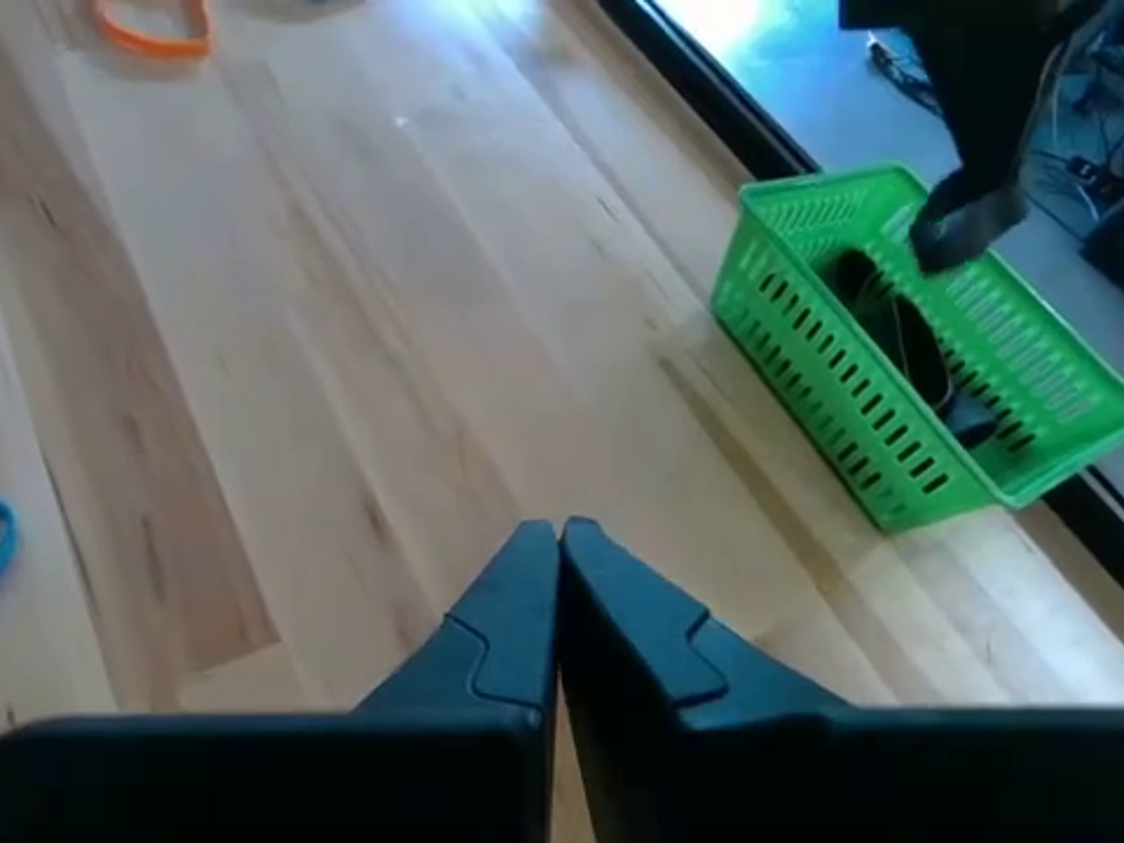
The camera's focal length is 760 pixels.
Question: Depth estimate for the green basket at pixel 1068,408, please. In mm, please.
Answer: Approximately 311 mm

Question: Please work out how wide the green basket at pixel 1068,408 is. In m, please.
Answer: Approximately 0.147 m

